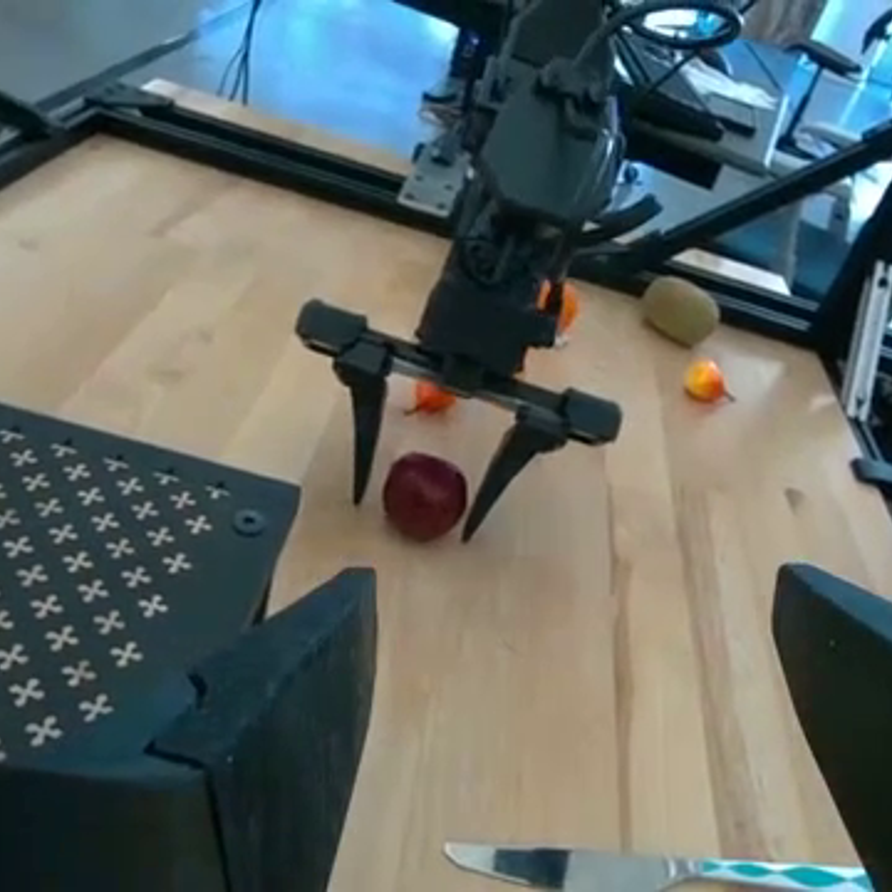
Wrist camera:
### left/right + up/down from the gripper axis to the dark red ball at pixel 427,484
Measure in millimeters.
You'd move 51 millimeters to the left and 107 millimeters down.

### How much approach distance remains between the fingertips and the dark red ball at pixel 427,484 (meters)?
Approximately 0.304 meters.

